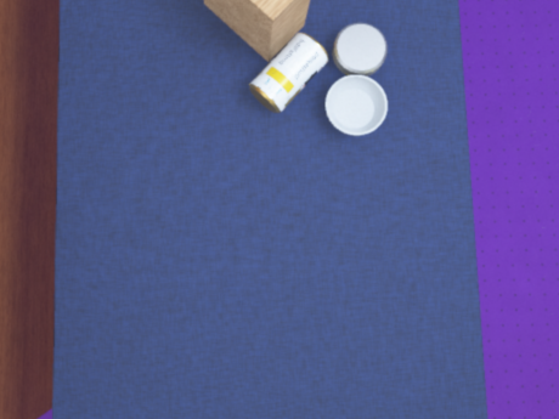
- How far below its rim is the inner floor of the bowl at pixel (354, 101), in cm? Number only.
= 3
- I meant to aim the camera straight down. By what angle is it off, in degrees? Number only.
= 6
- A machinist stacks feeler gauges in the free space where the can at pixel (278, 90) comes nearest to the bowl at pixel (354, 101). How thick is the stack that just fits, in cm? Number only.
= 3
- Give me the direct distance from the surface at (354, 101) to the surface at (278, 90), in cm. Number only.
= 14
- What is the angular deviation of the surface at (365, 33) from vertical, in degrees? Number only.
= 90
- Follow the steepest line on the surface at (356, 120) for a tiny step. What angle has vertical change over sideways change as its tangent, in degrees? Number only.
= 1
